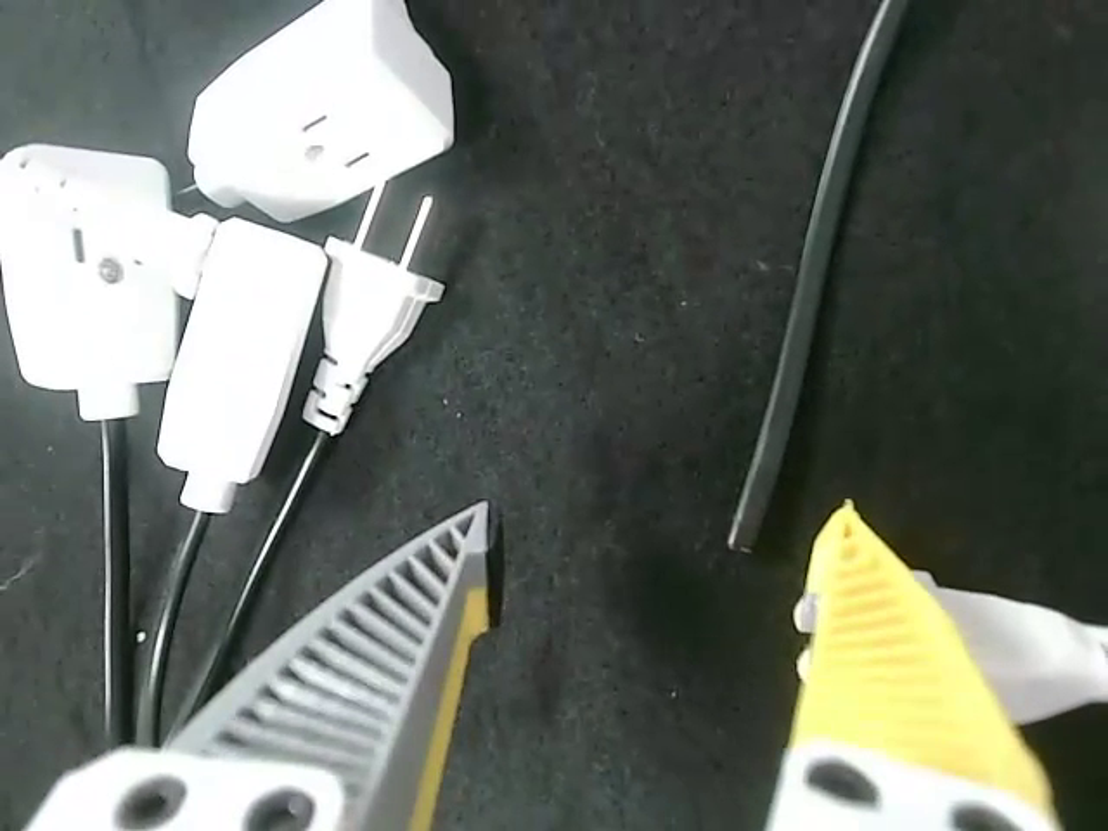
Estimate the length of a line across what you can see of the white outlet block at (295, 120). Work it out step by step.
True size ~ 5.7 cm
Opposite edges: (193, 173), (431, 52)
Size in the image = sqrt((431 - 193)**2 + (173 - 52)**2) = 267 px
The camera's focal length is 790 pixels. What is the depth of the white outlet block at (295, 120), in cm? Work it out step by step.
Depth = focal length * true size / size in the image = 790 * 5.7 / 267 = 16.9 cm
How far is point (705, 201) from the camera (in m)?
0.149
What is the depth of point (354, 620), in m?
0.100
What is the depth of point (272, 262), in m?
0.161
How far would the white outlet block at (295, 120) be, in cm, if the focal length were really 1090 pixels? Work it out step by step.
Depth = focal length * true size / size in the image = 1090 * 5.7 / 267 = 23.3 cm
